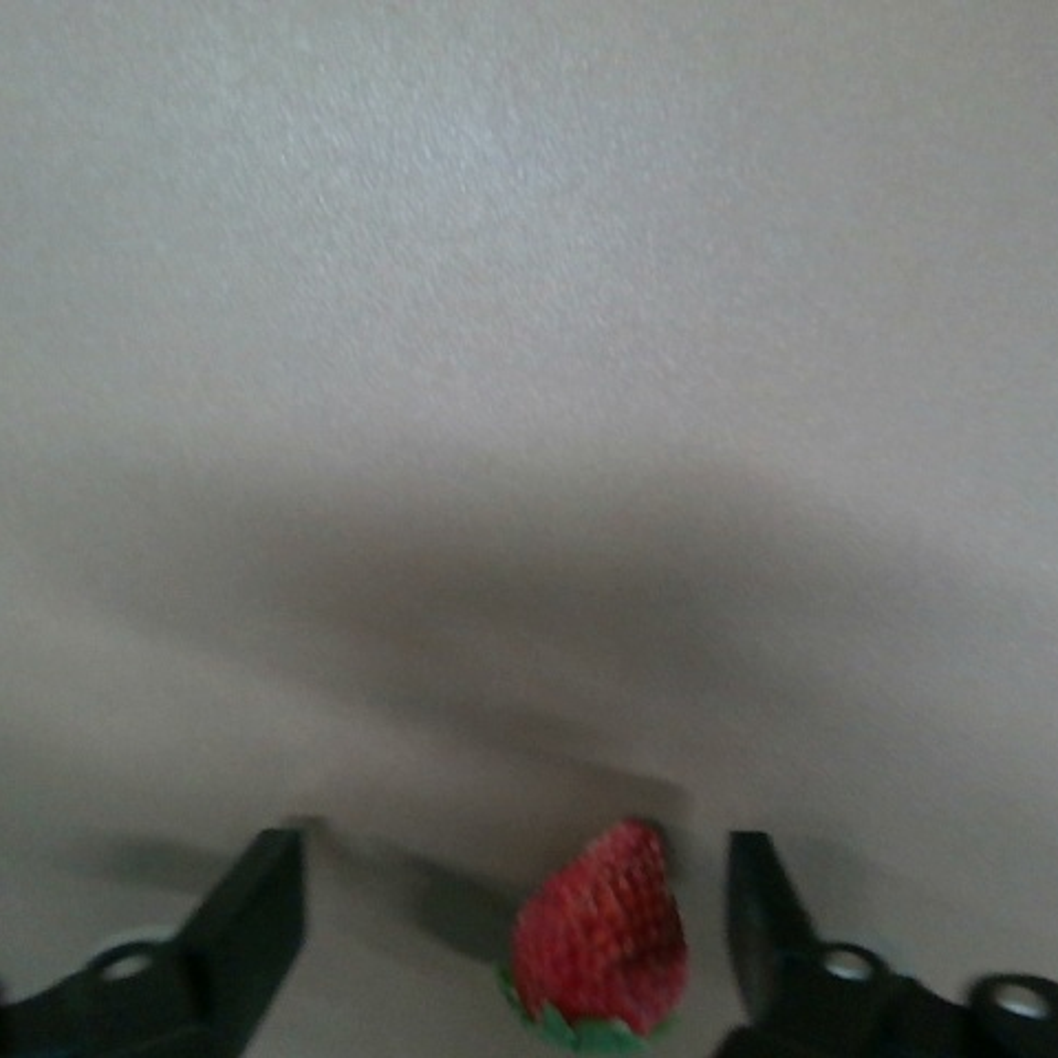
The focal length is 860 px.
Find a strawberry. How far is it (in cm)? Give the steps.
Position in the image: (598, 979)
Edges: (547, 881), (673, 1007)
Size in the image = √((673 - 547)² + (1007 - 881)²) = 178 px
Real size ≈ 2.8 cm
Distance from the camera = focal length × real size / size in the image = 860 × 2.8 / 178 = 13.5 cm
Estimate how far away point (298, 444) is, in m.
0.139
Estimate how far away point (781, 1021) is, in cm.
9.4
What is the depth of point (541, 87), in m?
0.131
